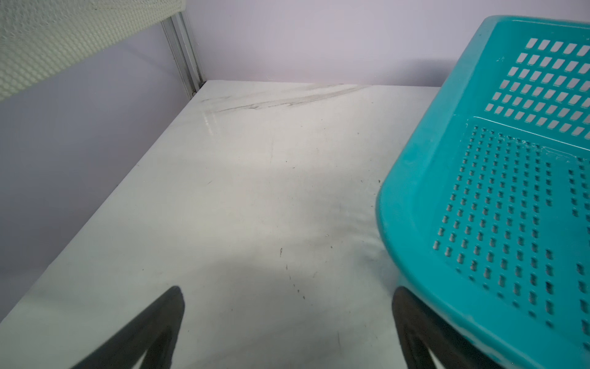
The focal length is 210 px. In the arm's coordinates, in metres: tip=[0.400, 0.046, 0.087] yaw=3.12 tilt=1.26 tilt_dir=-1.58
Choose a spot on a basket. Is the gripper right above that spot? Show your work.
Basket: pixel (495, 191)
Going straight down, the gripper lands at: (292, 338)
Error right in the image ≈ 0.206 m
Error up in the image ≈ 0.105 m
Image right, in the arm's axes = (cos(yaw), sin(yaw)) = (cos(3.12), sin(3.12)) = (-1.000, 0.022)
Image up, in the arm's axes = (-sin(yaw), cos(yaw)) = (-0.022, -1.000)
Move = error right × image right + error up × image up = 0.206 × (-1.000, 0.022) + 0.105 × (-0.022, -1.000) = (-0.208, -0.100) m
Target = tip + move = (0.400, 0.046) + (-0.208, -0.100) = (0.192, -0.054) m
Distance to move = √((-0.208)² + (-0.100)²) = 0.231 m
Lined up (within 0.02 m)? 0.231 ≥ 0.02, so no
